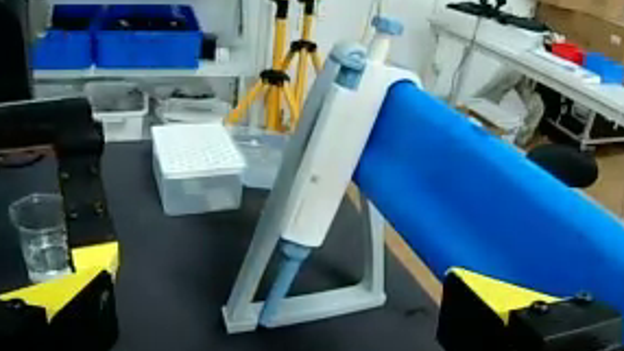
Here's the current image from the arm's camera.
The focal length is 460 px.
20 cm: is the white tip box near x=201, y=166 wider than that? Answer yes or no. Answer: no
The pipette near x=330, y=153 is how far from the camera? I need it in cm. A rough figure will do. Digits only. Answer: 26
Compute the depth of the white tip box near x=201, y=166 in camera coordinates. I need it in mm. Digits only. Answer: 553
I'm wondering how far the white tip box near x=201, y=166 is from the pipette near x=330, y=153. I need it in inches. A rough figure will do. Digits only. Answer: 13
